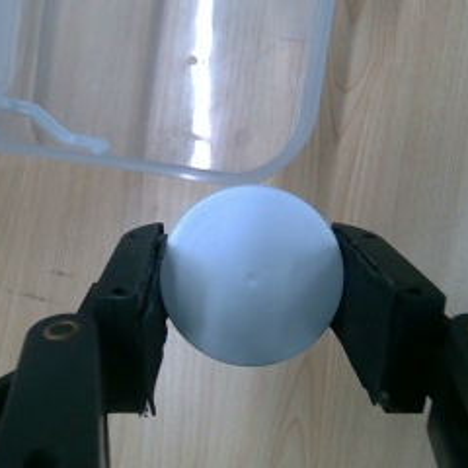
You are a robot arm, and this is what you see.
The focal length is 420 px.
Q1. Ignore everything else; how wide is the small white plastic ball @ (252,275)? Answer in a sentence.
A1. The width of the small white plastic ball @ (252,275) is 4.0 cm.

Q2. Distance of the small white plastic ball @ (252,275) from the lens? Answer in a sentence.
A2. Relative to the camera, the small white plastic ball @ (252,275) sits at a depth of 9.0 cm.

